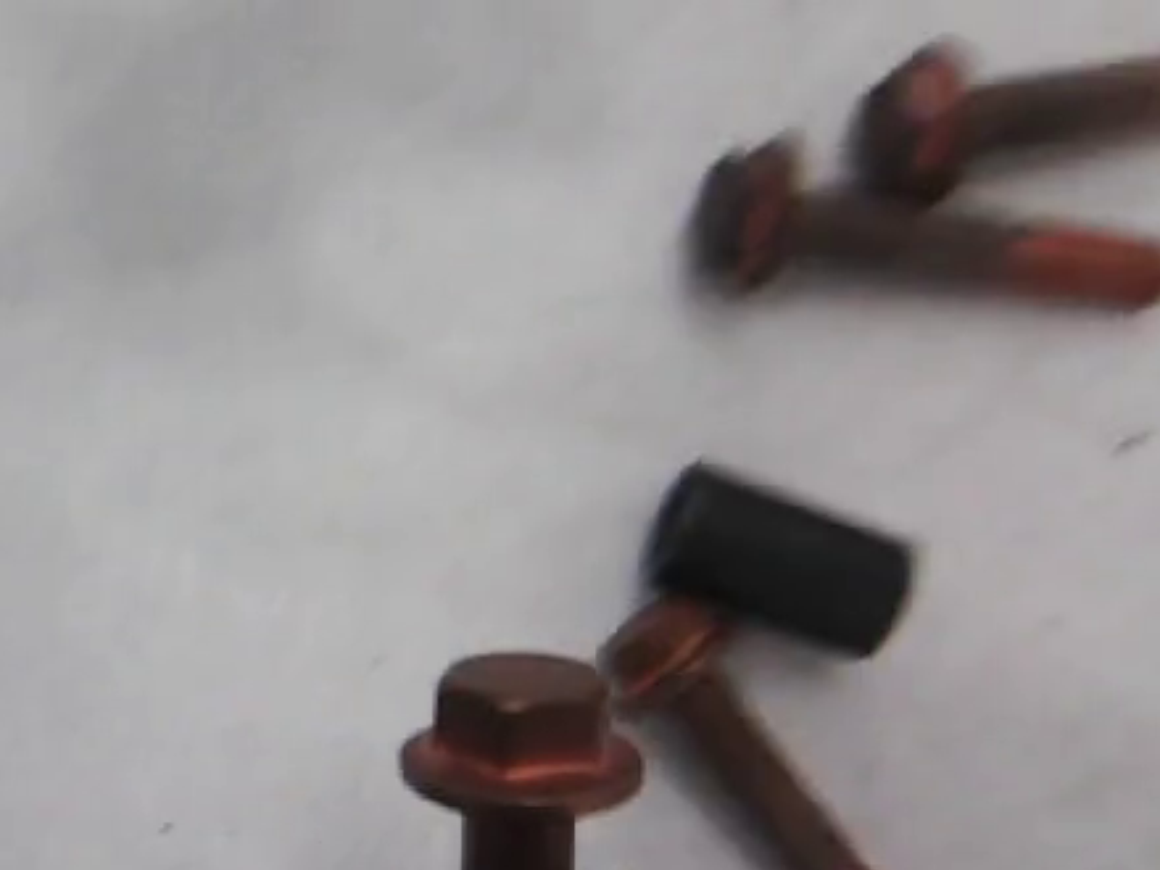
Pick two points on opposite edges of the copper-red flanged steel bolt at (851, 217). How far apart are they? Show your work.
Actual size ≈ 6.5 cm
Endpoints: (698, 209), (1116, 232)
Size in the image = √((1116 − 698)² + (232 − 209)²) = 419 px
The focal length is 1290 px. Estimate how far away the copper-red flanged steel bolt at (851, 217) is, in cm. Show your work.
Depth = focal length × actual size ÷ size in the image = 1290 × 6.5 ÷ 419 = 20.0 cm
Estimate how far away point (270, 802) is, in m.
0.18
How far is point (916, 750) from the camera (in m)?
0.20
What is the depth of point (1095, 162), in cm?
20.9
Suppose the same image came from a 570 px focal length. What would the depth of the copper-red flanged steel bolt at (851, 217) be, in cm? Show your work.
Depth = focal length × actual size ÷ size in the image = 570 × 6.5 ÷ 419 = 8.8 cm
